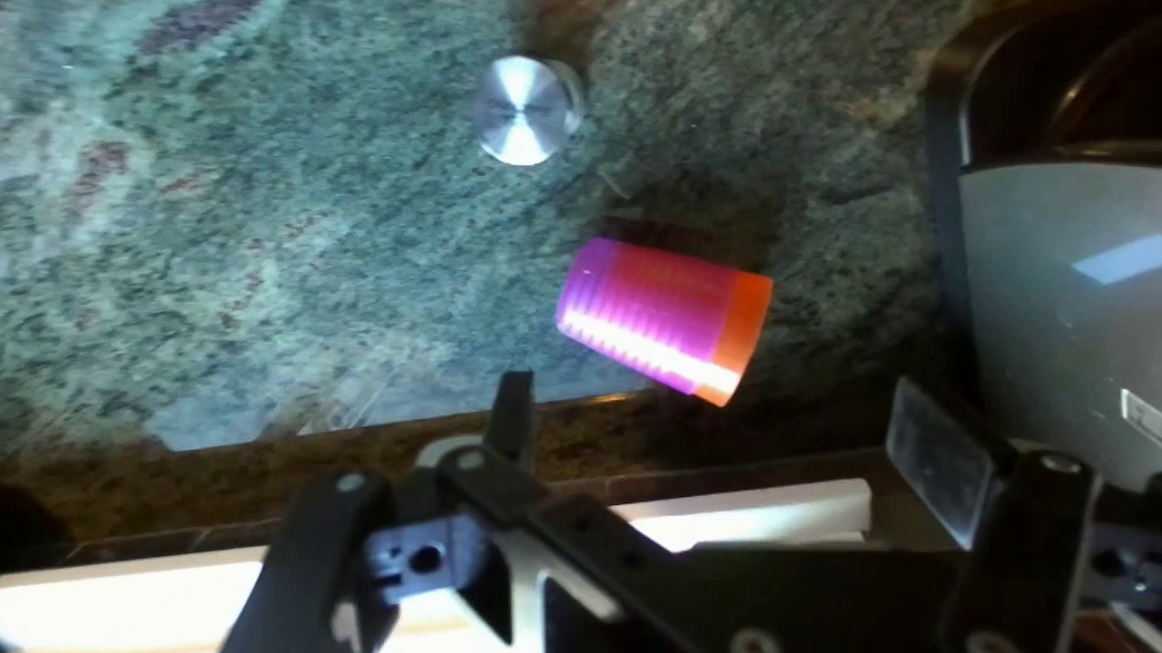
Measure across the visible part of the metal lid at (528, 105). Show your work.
Physical size ~ 4.3 cm
Edges: (519, 164), (535, 60)
Apparent size = sqrt((535 - 519)**2 + (164 - 60)**2) = 105 px
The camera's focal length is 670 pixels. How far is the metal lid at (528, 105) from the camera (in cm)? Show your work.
Depth = focal length * physical size / apparent size = 670 * 4.3 / 105 = 27.4 cm
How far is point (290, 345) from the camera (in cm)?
43.6
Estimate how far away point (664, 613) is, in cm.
7.3
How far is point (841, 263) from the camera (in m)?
0.393
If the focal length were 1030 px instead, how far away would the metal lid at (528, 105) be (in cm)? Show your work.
Depth = focal length * physical size / apparent size = 1030 * 4.3 / 105 = 42.2 cm
